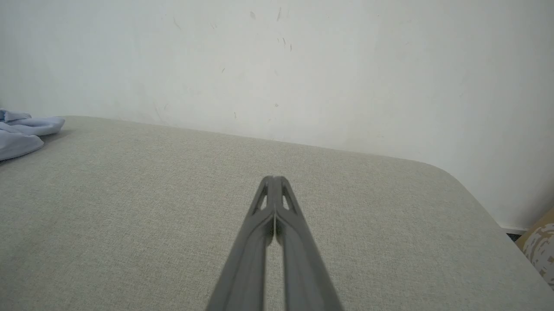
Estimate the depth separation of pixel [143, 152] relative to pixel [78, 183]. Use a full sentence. Pixel [143, 152] sits deeper in the scene than pixel [78, 183], by 8.6 centimetres.
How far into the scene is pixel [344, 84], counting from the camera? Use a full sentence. Along the camera's viewing axis, pixel [344, 84] is 54.9 centimetres out.
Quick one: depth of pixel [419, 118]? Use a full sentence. By my estimate, pixel [419, 118] is 56.5 centimetres from the camera.
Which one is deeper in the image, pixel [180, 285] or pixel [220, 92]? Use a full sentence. Seen from the camera, of pixel [220, 92] and pixel [180, 285] the further one is pixel [220, 92].
